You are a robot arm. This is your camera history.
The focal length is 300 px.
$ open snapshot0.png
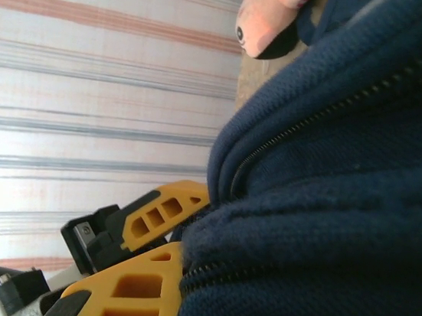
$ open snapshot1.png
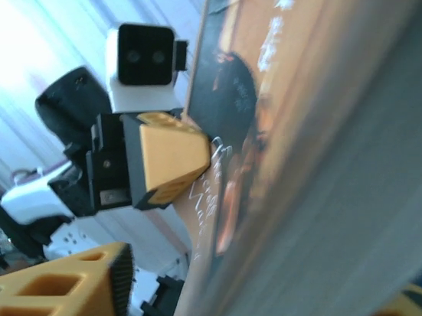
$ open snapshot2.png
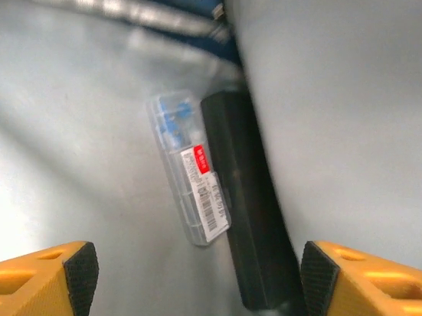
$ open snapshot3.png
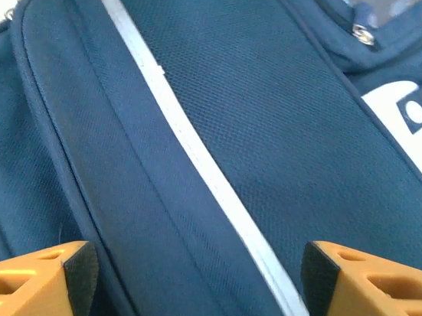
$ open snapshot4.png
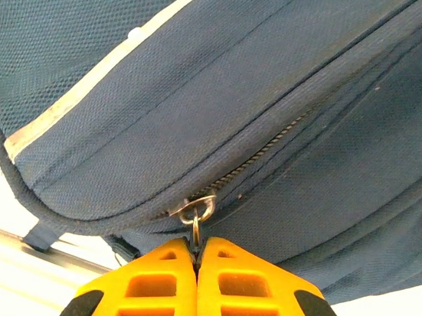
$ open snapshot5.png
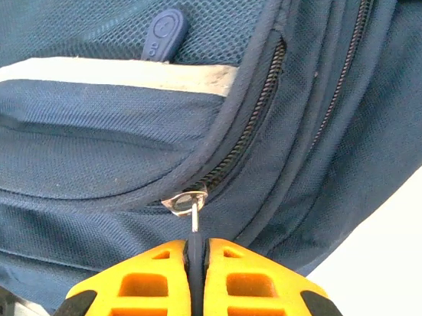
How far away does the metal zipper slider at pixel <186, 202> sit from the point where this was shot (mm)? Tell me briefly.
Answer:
94 mm or so.
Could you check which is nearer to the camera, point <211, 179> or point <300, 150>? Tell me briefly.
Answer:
Point <211, 179>, I think.
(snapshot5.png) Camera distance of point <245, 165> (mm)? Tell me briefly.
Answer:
The camera is 105 mm from point <245, 165>.
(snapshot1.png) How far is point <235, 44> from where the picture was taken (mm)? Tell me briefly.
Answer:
Depth: 121 mm.
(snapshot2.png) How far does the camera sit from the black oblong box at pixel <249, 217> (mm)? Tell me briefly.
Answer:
About 254 mm from the camera.
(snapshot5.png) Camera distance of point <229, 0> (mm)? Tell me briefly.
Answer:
About 89 mm from the camera.
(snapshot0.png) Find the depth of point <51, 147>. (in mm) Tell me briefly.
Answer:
585 mm, roughly.
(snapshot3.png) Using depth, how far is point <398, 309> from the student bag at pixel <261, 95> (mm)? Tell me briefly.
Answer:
About 113 mm, straight-line.
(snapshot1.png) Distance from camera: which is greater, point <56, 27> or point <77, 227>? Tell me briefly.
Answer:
Point <56, 27> is further.
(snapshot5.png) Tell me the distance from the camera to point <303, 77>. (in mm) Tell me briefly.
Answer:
Looks like 106 mm.
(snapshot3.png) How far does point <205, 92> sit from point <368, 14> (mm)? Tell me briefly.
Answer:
Best guess: 178 mm.
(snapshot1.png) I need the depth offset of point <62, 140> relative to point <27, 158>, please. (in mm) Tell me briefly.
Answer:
Approximately -424 mm.
